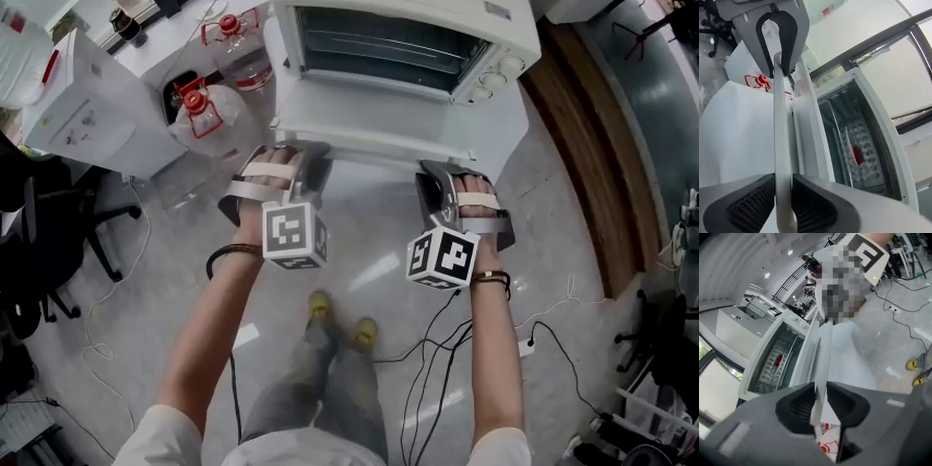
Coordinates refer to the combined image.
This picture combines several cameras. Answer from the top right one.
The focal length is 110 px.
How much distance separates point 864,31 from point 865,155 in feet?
3.987

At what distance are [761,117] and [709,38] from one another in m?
1.433

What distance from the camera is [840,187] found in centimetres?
7.7

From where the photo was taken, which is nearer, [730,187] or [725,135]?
[730,187]

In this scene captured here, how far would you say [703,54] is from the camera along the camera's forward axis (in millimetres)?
702

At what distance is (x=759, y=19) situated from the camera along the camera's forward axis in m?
0.109

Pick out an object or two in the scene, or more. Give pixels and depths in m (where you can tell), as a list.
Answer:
- pale bar handle (781,132): 0.122 m
- wire rack (859,149)

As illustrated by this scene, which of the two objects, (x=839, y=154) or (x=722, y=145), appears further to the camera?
(x=839, y=154)

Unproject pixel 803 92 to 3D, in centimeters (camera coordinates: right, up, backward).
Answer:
(-1.8, 3.8, -18.0)

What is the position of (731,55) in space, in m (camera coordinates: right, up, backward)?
(-0.762, 0.603, -0.837)

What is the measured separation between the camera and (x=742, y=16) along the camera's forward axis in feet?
0.315

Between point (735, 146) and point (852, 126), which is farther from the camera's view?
point (852, 126)

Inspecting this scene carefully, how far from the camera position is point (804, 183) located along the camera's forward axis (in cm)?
8.6

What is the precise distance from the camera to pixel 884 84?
4.027 feet

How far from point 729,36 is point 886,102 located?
6.131 ft

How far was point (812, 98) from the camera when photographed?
16.2 cm

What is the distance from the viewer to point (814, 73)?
1.197 meters

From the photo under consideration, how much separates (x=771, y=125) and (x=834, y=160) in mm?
318
